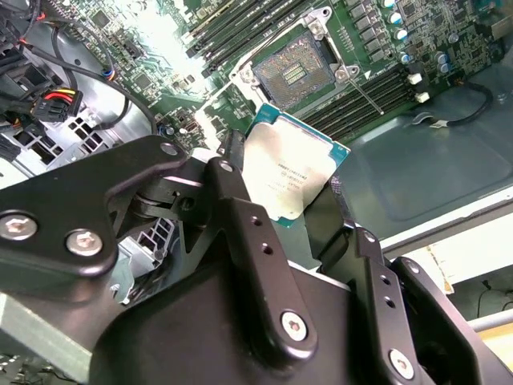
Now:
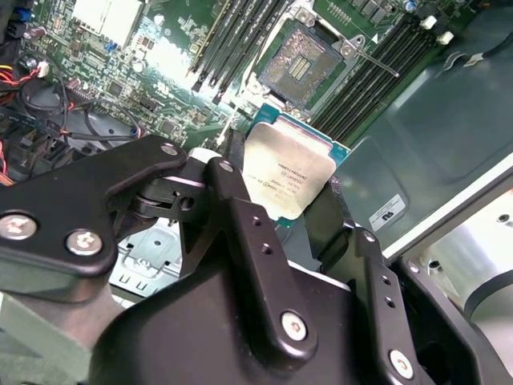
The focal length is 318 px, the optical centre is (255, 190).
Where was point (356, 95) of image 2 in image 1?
[334, 117]
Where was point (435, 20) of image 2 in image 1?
[421, 79]
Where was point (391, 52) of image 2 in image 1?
[376, 91]
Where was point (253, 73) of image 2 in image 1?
[250, 61]
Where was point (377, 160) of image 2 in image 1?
hidden
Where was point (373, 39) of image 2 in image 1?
[366, 74]
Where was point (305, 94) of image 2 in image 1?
[290, 100]
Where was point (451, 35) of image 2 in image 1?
[427, 97]
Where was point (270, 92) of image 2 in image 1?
[259, 86]
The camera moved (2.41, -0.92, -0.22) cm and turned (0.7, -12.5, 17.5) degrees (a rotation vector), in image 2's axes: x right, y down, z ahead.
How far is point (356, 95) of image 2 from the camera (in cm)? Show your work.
Same point in image 1: (334, 117)
Lens distortion: small
Without the rotation = (334, 117) rotated by (-0.7, 12.5, -17.5) degrees = (384, 83)
Shift in x = 384 - 356 = 28 px
Pixels from centre = 384 - 255 = 129 px
Depth = (focal length × move right - pixels from centre × move ahead) / shift = (318 × 2.41 - 129 × (-0.22)) / 28 = (766.38 - (-28.38)) / 28 = 794.76 / 28 = 28.4 cm
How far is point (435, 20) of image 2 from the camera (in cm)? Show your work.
Same point in image 1: (421, 79)
Lens distortion: small
Without the rotation = (421, 79) rotated by (-0.7, 12.5, -17.5) degrees = (470, 6)
Shift in x = 470 - 435 = 35 px
Pixels from centre = 470 - 255 = 215 px
Depth = (focal length × move right - pixels from centre × move ahead) / shift = (318 × 2.41 - 215 × (-0.22)) / 35 = (766.38 - (-47.3)) / 35 = 813.68 / 35 = 23.2 cm
